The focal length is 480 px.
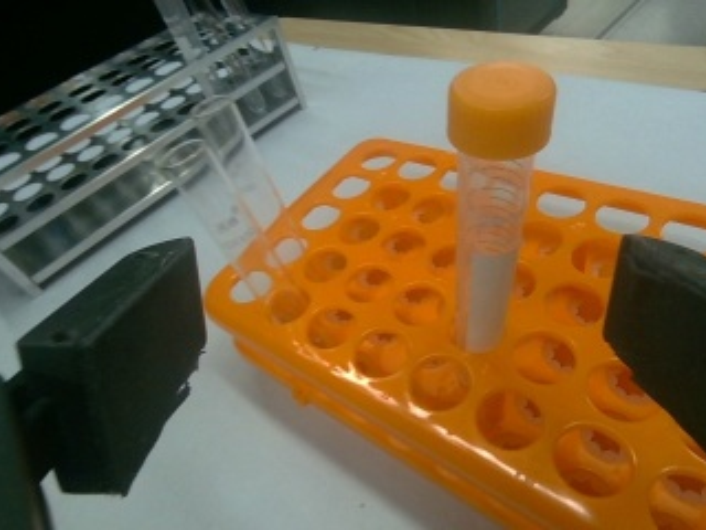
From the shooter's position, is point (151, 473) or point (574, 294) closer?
point (574, 294)

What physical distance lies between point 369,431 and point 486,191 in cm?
10.3

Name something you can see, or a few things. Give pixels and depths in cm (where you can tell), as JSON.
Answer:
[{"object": "orange rack", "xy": [610, 232]}, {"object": "orange-capped tube", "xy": [495, 208], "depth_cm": 10.6}]

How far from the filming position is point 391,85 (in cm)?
39.1

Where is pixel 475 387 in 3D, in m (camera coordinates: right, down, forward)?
(0.036, 0.036, 0.140)

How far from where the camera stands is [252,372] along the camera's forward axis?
226mm

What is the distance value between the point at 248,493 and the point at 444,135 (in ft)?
0.801

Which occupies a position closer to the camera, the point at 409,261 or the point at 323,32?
the point at 409,261

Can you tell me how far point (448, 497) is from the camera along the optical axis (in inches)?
6.55

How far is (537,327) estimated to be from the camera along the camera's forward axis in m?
0.147

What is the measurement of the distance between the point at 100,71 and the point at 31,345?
0.363m

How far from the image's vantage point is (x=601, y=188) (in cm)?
18.2

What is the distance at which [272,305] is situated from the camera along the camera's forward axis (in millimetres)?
184

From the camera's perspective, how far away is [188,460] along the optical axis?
0.667 feet

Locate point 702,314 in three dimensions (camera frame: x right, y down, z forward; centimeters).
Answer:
(5.2, 0.7, 6.9)

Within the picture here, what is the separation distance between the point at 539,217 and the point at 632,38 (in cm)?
199.8

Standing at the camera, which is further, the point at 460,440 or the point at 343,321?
the point at 343,321

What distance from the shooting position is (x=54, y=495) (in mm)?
208
